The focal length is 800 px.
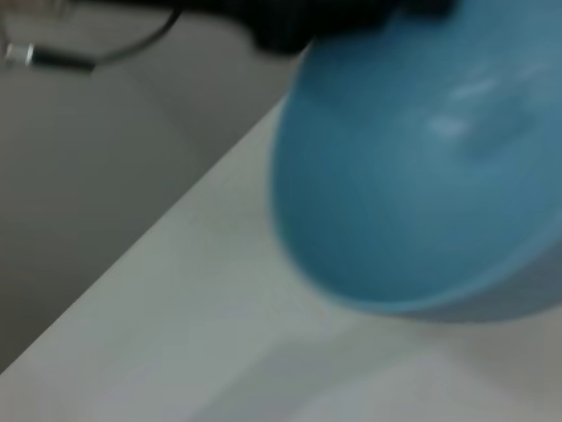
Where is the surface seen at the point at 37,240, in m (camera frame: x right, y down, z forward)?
(-0.464, 0.056, 1.517)

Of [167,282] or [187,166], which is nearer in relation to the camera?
[167,282]

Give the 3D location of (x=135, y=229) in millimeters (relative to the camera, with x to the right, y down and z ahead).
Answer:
(-288, 37, 1577)

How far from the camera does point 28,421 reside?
2.090ft

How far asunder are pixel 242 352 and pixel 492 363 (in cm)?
18.4

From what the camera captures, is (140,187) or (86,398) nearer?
(86,398)

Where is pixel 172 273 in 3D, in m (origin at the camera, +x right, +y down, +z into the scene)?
(-0.091, 0.052, 0.666)

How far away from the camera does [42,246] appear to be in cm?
152.6

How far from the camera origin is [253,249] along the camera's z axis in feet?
2.028

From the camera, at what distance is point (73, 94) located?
4.616ft

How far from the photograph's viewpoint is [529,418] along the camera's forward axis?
0.371m

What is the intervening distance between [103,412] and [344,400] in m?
0.218

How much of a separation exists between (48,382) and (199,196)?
0.694 ft

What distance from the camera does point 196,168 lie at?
1.568m

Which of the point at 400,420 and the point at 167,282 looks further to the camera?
the point at 167,282

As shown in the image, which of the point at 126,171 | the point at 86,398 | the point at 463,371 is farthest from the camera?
the point at 126,171

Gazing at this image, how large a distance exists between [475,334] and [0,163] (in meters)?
1.177

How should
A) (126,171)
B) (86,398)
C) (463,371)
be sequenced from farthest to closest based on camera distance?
(126,171) > (86,398) > (463,371)

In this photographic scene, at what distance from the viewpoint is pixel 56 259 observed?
1.548 meters

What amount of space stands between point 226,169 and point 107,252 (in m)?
0.889

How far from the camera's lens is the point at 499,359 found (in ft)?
1.316

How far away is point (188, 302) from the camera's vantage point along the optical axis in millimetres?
618

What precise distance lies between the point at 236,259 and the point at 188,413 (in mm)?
140
